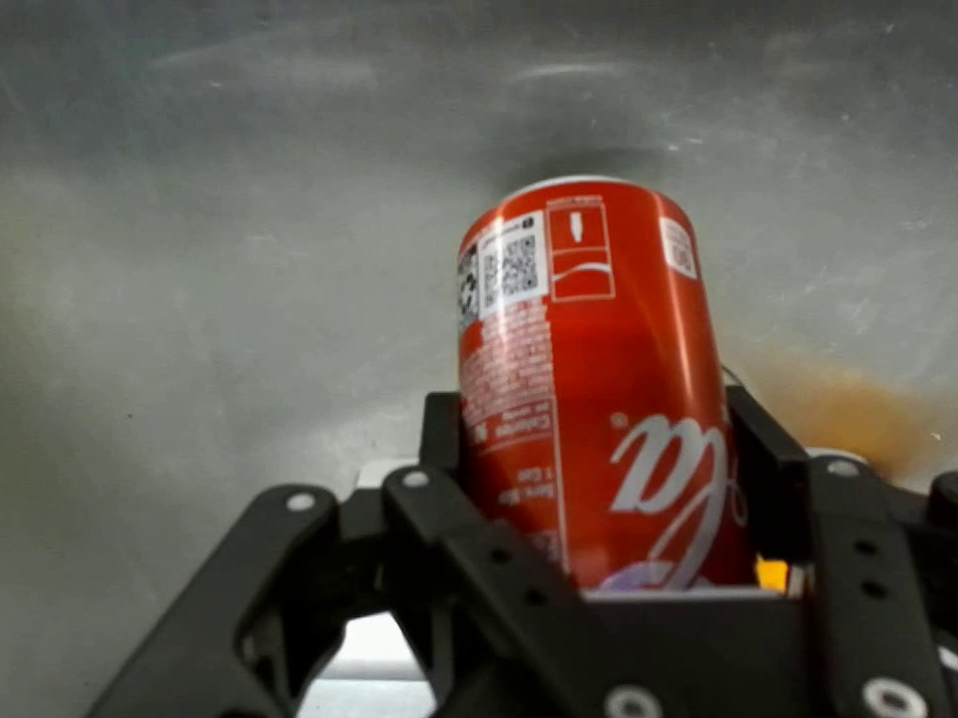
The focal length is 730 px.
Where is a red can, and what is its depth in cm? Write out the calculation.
Location: (594, 330)
Opposite edges: (462, 414), (719, 369)
Apparent size = sqrt((719 - 462)^2 + (414 - 369)^2) = 261 px
Actual size: about 5.2 cm
Distance from the camera = focal length * actual size / apparent size = 730 * 5.2 / 261 = 14.5 cm
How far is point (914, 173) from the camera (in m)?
0.181
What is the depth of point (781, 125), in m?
0.175
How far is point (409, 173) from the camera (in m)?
0.188
